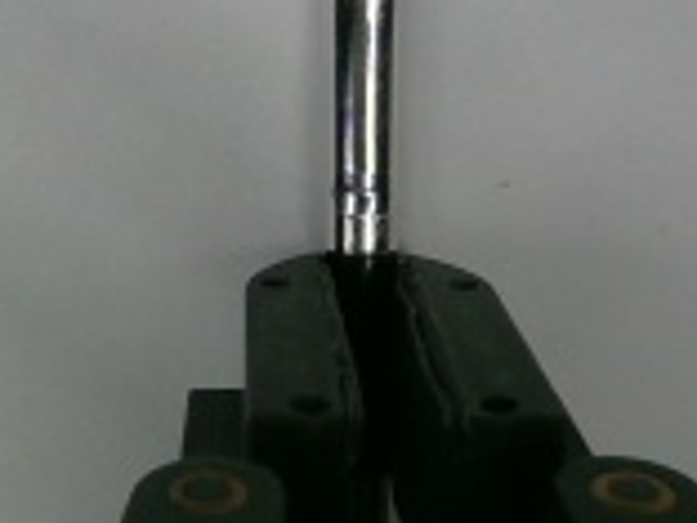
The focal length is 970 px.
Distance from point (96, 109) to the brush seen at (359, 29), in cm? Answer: 2.9
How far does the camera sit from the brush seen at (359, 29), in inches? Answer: 4.1
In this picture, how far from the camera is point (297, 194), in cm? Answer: 10.4
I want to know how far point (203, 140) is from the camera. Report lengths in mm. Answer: 105
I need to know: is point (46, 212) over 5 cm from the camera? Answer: yes
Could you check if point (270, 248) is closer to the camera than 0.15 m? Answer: yes
